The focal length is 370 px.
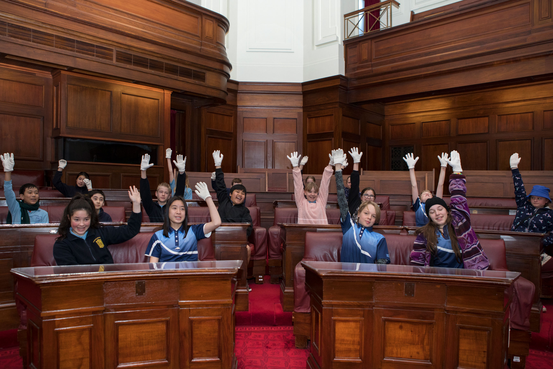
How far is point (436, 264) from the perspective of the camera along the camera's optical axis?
9.09ft

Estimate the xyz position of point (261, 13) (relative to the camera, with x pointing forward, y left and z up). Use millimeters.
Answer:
(10172, 399, 4646)

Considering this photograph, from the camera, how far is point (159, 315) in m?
2.17

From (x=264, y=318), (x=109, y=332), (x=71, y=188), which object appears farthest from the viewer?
(x=71, y=188)

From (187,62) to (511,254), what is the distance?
22.6 feet

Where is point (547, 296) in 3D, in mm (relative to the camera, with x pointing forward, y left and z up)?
(4086, -2951, -1216)

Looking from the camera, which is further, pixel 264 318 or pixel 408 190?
pixel 408 190

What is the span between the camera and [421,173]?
689 centimetres

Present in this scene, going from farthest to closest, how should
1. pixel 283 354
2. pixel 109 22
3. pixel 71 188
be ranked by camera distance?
pixel 109 22 > pixel 71 188 > pixel 283 354

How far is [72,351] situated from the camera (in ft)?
6.54

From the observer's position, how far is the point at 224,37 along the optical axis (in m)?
8.91

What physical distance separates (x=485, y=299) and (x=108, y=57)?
712cm

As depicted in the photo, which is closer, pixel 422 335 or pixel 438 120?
pixel 422 335

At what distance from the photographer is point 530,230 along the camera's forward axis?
13.2 ft

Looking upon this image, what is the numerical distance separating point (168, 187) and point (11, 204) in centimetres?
161

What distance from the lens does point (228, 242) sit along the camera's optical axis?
12.6 ft

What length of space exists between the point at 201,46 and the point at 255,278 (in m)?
5.56

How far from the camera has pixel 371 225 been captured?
9.67 ft

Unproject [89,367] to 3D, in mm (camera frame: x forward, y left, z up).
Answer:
(2025, 1008, -985)

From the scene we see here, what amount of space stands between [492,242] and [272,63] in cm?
821

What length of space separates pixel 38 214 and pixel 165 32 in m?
4.88

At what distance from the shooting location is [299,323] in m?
3.15
